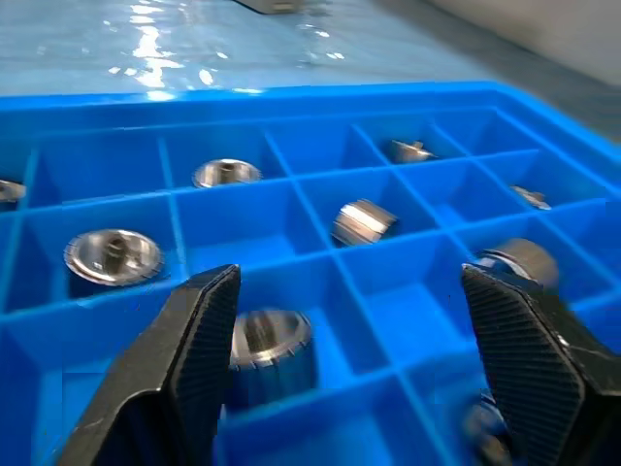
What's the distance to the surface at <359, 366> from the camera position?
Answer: approximately 14cm
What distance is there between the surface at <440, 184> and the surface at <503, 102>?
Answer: approximately 9cm
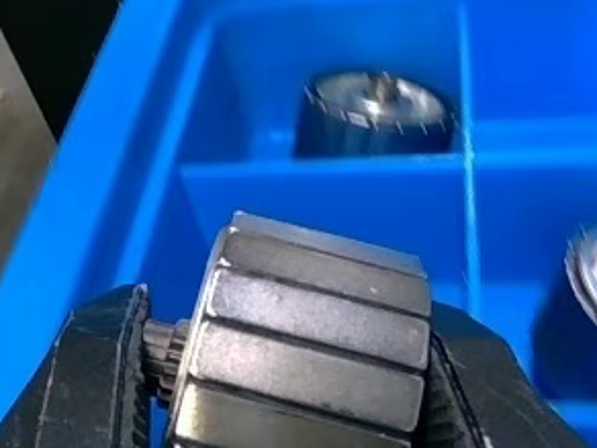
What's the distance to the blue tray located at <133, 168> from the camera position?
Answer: approximately 15cm
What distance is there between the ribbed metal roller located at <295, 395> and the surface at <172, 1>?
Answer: approximately 12cm
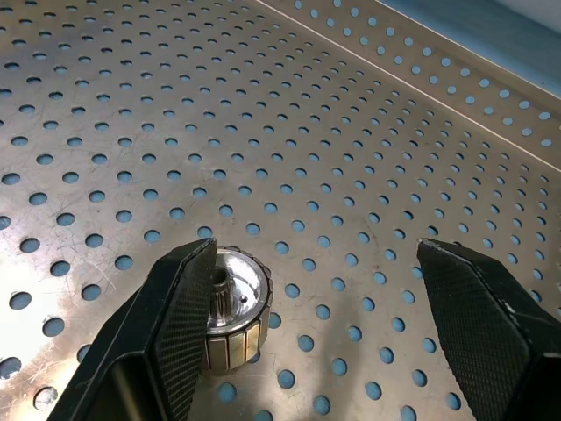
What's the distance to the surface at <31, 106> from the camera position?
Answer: approximately 16cm
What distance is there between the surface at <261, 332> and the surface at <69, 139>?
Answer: approximately 13cm
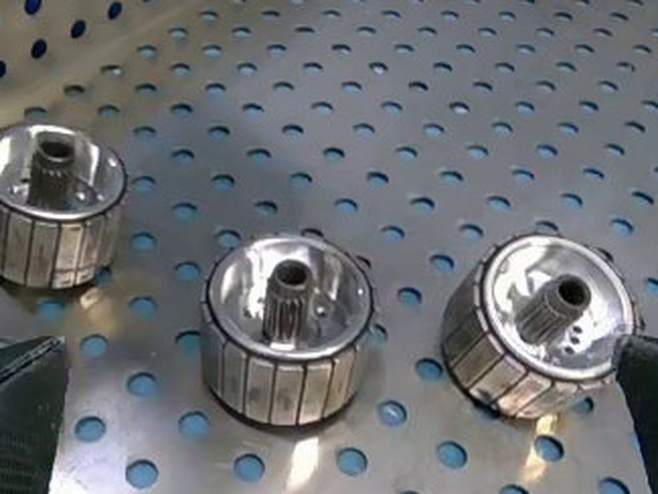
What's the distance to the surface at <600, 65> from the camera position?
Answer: approximately 28cm
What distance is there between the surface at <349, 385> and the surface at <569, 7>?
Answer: approximately 20cm
